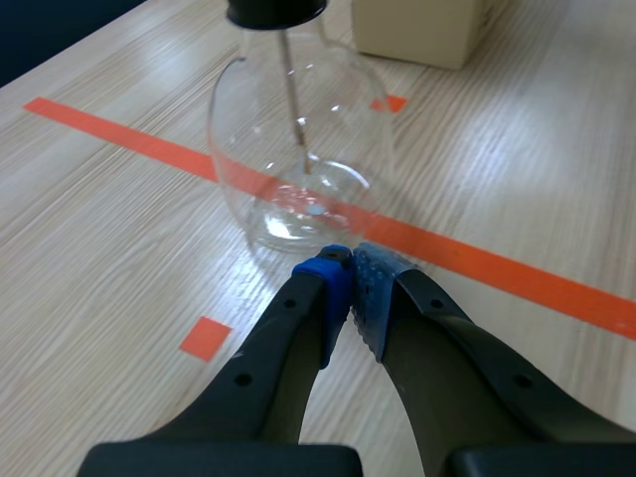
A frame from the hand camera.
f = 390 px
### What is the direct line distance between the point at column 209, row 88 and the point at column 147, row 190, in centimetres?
12.5 centimetres

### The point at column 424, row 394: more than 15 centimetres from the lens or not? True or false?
False

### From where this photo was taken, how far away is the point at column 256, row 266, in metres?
0.221 metres

